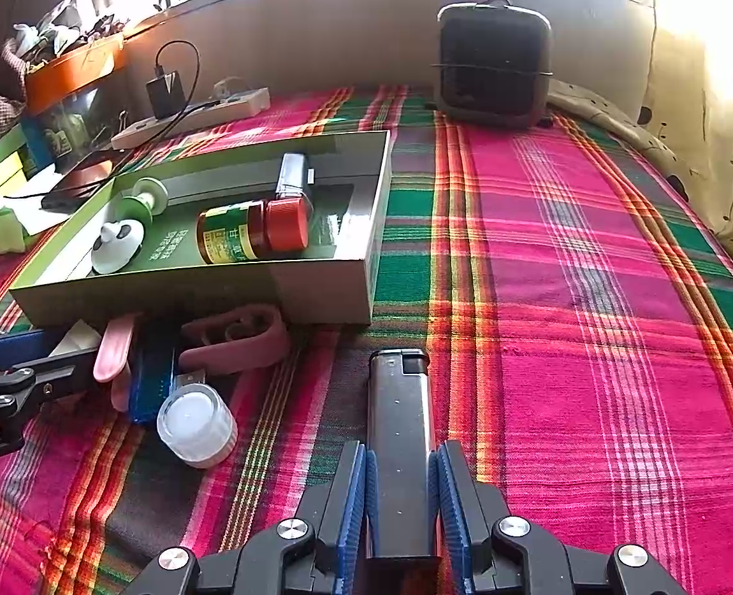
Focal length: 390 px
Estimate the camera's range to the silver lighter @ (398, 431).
Somewhere near 11.6 centimeters.

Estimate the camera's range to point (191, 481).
Somewhere near 12.1 centimeters.

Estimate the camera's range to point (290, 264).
Somewhere near 14.9 centimeters.

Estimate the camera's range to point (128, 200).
Somewhere near 23.8 centimeters.

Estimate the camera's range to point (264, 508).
Somewhere near 11.3 centimeters.

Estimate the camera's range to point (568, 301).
Somewhere near 16.8 centimeters.

